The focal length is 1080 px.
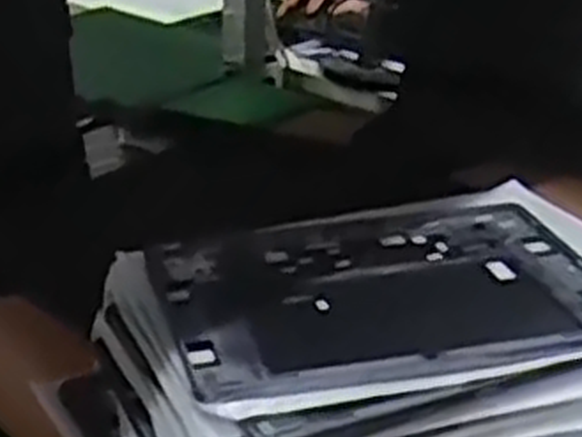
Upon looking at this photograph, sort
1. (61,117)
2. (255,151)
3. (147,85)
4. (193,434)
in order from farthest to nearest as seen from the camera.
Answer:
1. (147,85)
2. (61,117)
3. (255,151)
4. (193,434)

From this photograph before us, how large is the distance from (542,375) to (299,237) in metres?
0.18

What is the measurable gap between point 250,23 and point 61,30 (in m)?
0.33

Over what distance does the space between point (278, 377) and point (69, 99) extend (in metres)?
0.65

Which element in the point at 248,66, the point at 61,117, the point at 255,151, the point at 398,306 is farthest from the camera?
the point at 248,66

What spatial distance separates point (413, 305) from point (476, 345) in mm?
59

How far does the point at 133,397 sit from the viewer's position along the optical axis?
0.61 m

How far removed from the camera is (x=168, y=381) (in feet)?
1.86

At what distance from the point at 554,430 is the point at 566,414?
1.1 centimetres

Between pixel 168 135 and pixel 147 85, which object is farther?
pixel 147 85

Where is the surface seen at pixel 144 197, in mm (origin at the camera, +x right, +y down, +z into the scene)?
(-148, -21, 1080)

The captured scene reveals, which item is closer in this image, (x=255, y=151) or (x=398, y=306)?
(x=398, y=306)

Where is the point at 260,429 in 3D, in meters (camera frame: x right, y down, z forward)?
(-0.015, 0.103, 0.526)

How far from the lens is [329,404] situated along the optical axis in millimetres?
529

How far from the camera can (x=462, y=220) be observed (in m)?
0.71

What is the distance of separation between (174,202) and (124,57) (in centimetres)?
56.1

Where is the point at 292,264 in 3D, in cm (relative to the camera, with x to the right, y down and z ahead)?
(0.1, 2.8, 66.3)

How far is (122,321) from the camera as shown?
25.09 inches

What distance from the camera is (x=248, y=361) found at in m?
0.56

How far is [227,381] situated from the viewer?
548mm

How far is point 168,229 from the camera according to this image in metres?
1.06

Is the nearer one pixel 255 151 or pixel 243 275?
pixel 243 275

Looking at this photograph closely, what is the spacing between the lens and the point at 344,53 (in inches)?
56.12
